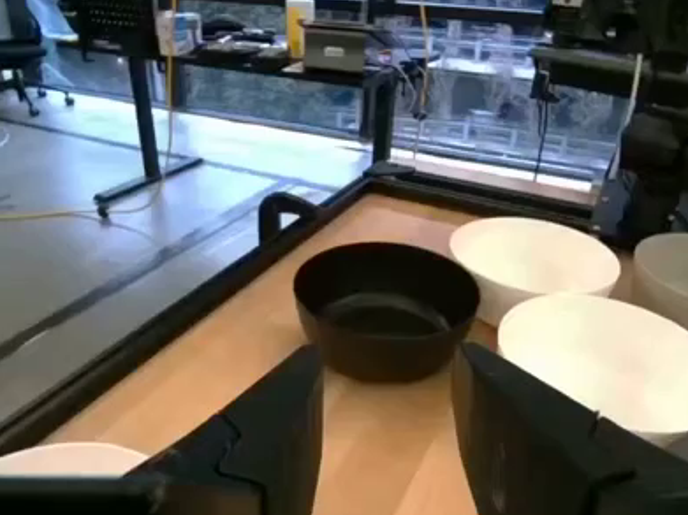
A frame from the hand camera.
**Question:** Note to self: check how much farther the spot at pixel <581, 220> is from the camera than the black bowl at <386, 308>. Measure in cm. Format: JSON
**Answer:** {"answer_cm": 17.7}

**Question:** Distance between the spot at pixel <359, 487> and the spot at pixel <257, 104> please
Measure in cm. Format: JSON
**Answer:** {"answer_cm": 375.4}

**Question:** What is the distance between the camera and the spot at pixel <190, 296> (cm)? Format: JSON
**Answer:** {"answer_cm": 53.3}

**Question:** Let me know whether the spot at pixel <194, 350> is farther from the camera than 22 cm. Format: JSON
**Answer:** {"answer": true}

